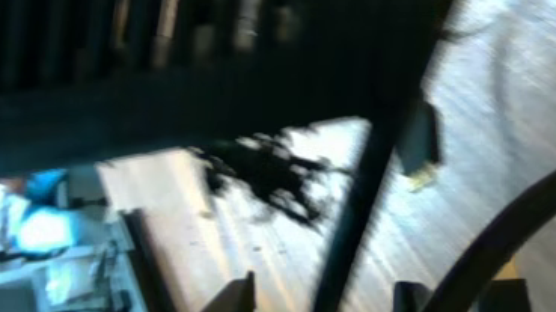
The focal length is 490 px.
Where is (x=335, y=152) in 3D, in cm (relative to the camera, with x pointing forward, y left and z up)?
(25.1, -3.0, 0.2)

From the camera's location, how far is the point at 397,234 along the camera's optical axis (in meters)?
0.22

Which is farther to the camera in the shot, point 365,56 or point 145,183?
point 145,183

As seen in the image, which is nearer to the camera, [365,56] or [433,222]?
[365,56]

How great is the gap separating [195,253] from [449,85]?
0.26 metres

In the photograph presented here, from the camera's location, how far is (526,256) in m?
0.17

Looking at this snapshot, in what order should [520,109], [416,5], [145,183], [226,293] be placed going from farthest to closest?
[145,183]
[520,109]
[226,293]
[416,5]

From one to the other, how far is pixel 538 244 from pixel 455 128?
5.3 centimetres

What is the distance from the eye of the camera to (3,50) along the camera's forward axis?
5.7 centimetres

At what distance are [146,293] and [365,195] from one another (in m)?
0.40

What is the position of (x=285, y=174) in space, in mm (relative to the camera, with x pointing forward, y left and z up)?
(60, -1, -2)

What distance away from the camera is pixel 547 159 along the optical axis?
16.1cm

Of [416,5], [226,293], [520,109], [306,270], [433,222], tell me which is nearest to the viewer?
[416,5]

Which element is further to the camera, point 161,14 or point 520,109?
point 520,109

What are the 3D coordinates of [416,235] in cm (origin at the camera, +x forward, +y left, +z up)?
(21.1, -6.1, -3.5)

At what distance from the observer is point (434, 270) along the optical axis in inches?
7.99

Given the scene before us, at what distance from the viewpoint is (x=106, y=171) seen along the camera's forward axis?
577mm

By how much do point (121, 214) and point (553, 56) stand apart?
16.40 inches

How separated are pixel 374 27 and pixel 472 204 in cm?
15.2

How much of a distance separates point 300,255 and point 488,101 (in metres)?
0.14

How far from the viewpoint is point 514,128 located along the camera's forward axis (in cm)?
17.1

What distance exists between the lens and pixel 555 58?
0.16 metres

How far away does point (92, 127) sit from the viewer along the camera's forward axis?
2.27 inches
